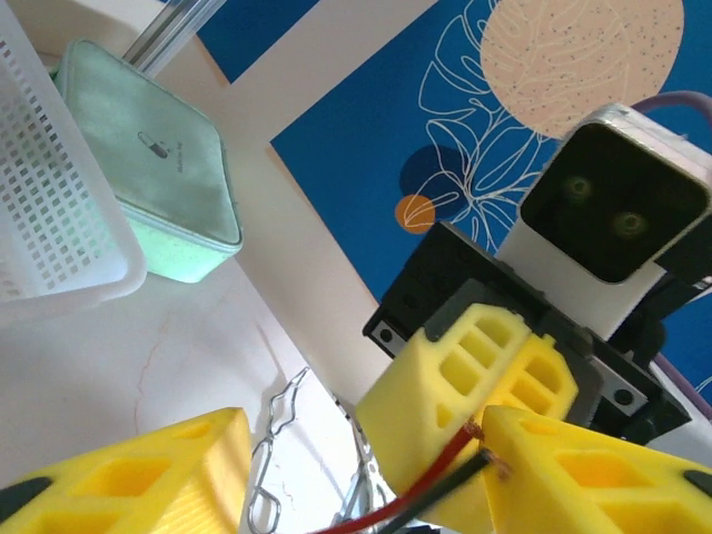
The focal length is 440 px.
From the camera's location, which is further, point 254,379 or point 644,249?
point 254,379

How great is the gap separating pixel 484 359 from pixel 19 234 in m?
0.445

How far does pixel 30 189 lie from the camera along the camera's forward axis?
0.398m

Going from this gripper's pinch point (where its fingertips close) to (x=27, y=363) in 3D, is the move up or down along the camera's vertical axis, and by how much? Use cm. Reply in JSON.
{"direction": "down", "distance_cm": 4.6}

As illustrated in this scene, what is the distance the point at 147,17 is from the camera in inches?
26.05

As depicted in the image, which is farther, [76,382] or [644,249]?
[76,382]

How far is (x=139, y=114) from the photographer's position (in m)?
0.527

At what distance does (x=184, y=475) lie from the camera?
0.065m

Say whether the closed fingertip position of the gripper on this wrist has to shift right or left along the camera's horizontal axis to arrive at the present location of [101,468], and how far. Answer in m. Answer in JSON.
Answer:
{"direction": "left", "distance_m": 0.041}

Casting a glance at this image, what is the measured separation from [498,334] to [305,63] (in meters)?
0.633

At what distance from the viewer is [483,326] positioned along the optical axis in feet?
0.445

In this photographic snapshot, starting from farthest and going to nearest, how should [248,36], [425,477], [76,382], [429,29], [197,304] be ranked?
[248,36]
[429,29]
[197,304]
[76,382]
[425,477]

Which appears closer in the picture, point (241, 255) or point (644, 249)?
point (644, 249)

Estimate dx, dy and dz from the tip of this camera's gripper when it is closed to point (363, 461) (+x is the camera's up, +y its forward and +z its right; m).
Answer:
(-0.266, 0.580, 0.009)

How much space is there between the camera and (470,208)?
65.1 cm

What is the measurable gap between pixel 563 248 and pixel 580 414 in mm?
55

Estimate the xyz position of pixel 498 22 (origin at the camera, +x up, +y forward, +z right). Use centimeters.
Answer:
(32.8, 58.3, 19.1)

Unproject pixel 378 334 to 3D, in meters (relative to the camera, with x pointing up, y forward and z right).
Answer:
(-0.030, 0.191, 0.010)

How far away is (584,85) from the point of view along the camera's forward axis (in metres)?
0.575

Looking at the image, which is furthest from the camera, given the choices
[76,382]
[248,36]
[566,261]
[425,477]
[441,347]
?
[248,36]

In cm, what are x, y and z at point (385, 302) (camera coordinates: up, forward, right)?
(-1.5, 18.4, 1.2)

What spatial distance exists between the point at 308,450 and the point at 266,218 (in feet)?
1.221

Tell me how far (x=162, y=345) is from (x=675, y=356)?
2.101 feet

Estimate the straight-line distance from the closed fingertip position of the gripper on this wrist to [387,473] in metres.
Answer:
0.020

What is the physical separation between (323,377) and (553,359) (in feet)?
2.251

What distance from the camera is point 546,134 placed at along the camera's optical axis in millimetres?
601

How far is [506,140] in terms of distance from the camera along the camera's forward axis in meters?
0.615
